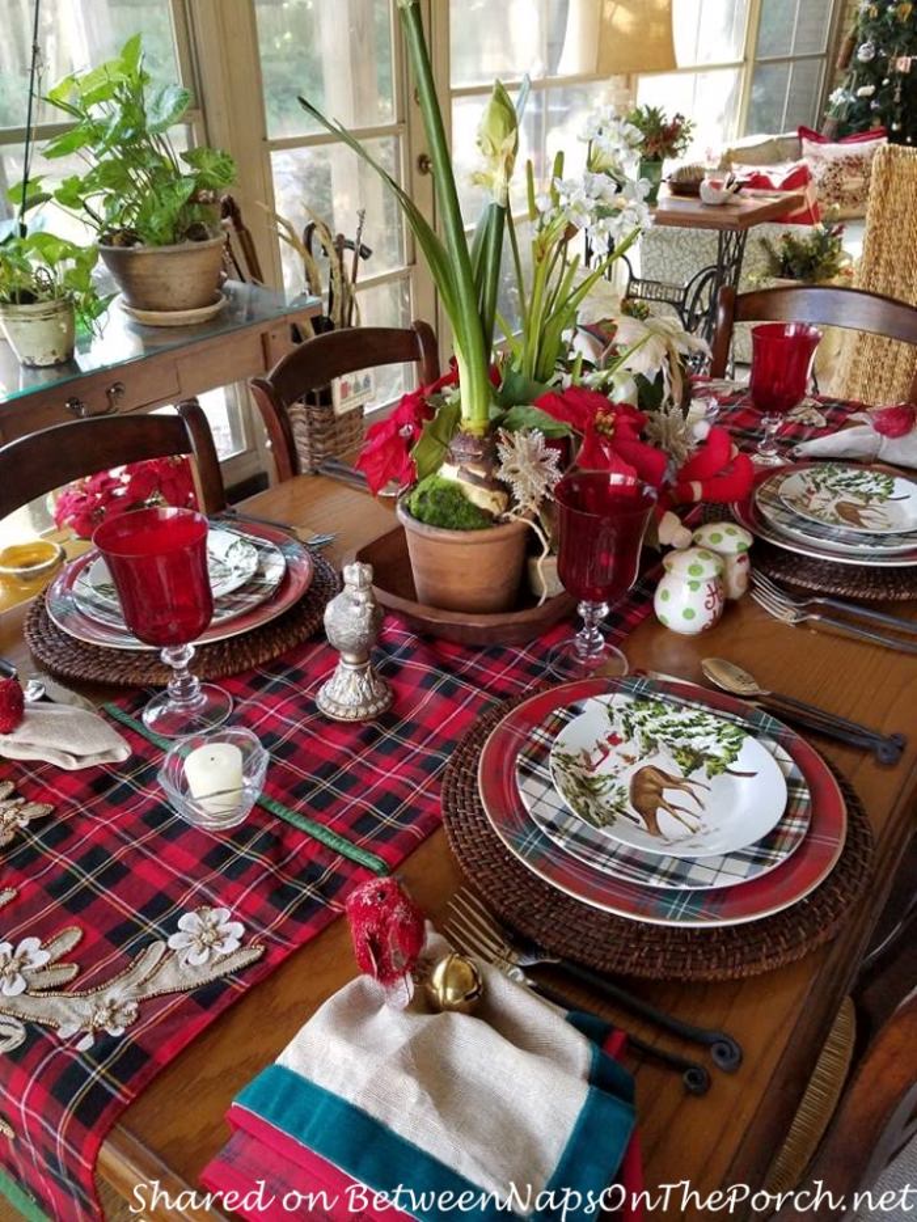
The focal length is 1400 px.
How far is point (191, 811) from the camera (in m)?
1.074
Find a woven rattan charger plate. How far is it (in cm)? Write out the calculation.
Location: (624, 933)
Endpoints: (455, 854), (828, 937)
Span in pixels = √((828 − 455)² + (937 − 854)²) = 382 px
Real span ≈ 26.4 cm
Distance = focal length × real span / span in pixels = 1400 × 26.4 / 382 = 96.8 cm
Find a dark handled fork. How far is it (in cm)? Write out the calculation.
Location: (591, 979)
Endpoints: (449, 905), (740, 1060)
Span in pixels = √((740 − 449)² + (1060 − 905)²) = 330 px
Real span ≈ 22.2 cm
Distance = focal length × real span / span in pixels = 1400 × 22.2 / 330 = 94.2 cm
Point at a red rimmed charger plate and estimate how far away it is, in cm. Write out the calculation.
Location: (633, 893)
Endpoints: (478, 781), (832, 867)
Span in pixels = √((832 − 478)² + (867 − 781)²) = 364 px
Real span ≈ 26.3 cm
Distance = focal length × real span / span in pixels = 1400 × 26.3 / 364 = 101.2 cm
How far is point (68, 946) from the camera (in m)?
0.961
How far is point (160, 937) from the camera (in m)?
0.970
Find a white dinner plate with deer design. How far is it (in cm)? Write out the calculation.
Location: (666, 777)
Endpoints: (553, 748), (784, 808)
Span in pixels = √((784 − 553)² + (808 − 748)²) = 239 px
Real span ≈ 18.6 cm
Distance = focal length × real span / span in pixels = 1400 × 18.6 / 239 = 109.0 cm
